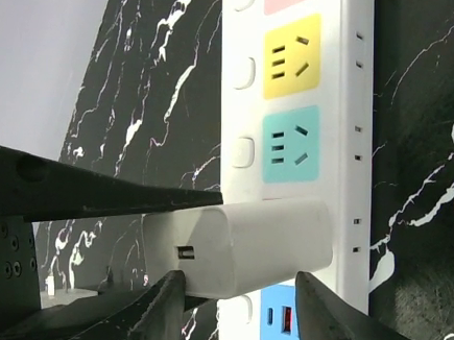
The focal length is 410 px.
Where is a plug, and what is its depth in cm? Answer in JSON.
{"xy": [238, 248], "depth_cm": 13.5}
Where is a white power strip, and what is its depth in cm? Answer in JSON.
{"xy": [296, 39], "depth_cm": 19.1}
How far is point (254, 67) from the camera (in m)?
0.209
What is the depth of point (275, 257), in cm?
14.8
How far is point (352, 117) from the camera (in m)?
0.180
